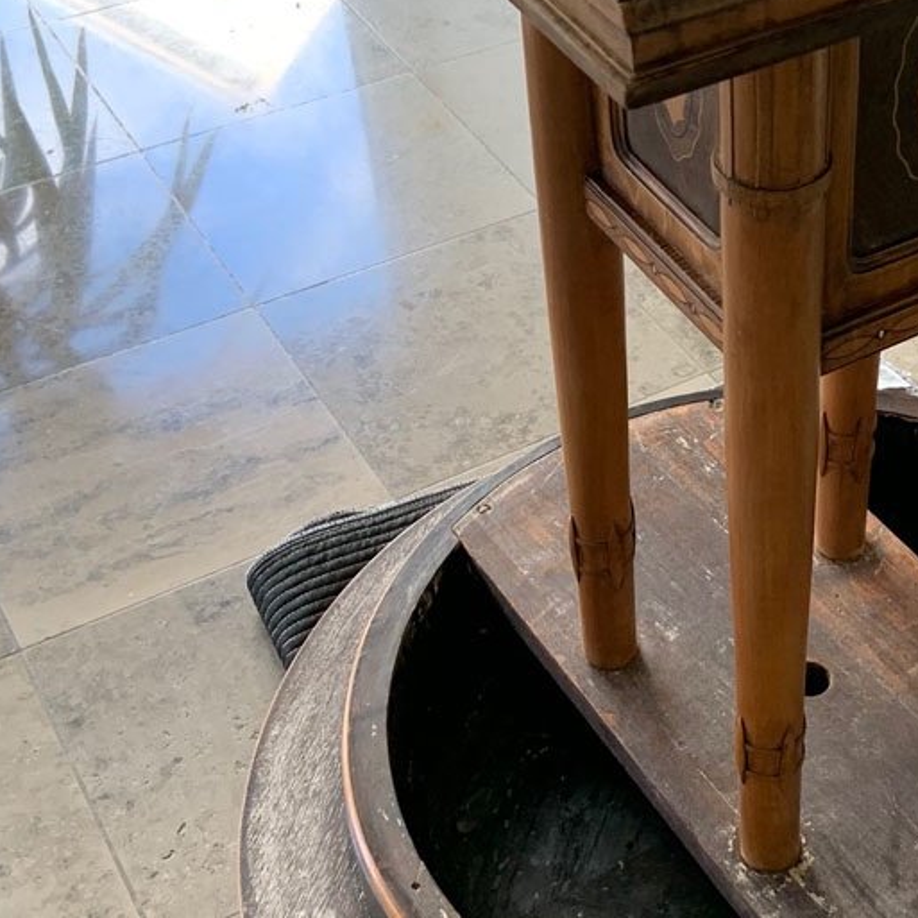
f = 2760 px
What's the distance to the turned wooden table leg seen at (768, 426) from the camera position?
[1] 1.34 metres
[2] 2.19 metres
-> 1
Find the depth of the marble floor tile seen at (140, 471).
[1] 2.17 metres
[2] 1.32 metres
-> 1
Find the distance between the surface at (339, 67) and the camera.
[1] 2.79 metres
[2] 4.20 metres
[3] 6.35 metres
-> 1
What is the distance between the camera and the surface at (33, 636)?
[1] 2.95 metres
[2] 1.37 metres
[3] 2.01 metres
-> 3
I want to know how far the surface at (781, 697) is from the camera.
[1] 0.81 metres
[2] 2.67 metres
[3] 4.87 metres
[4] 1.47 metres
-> 4
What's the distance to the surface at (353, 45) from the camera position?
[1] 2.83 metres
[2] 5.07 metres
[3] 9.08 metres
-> 1
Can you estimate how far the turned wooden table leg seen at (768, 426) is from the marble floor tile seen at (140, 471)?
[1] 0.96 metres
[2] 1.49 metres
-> 1
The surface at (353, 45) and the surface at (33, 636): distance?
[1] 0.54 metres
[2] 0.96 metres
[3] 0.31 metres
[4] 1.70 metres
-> 2
